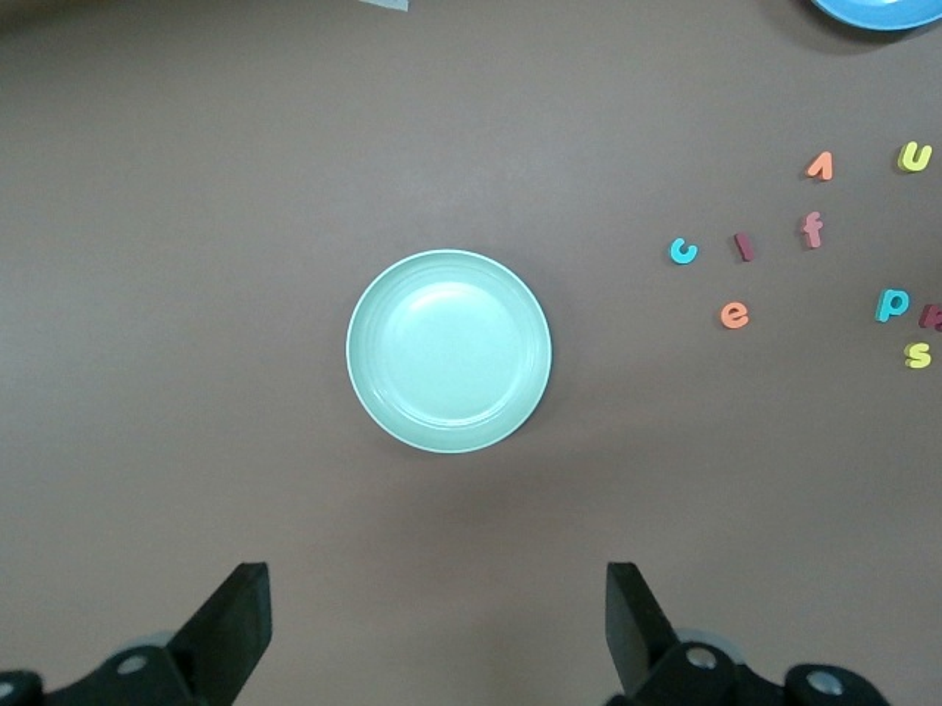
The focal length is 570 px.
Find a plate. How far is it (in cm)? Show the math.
Pixel: (449, 352)
Edges: (346, 351), (551, 351)
Size in the image = 551 - 346 = 205 px
True size ≈ 19.7 cm
Distance from the camera = focal length × true size / size in the image = 570 × 19.7 / 205 = 54.8 cm
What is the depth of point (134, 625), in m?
0.63
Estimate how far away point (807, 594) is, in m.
0.59
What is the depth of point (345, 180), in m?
0.55
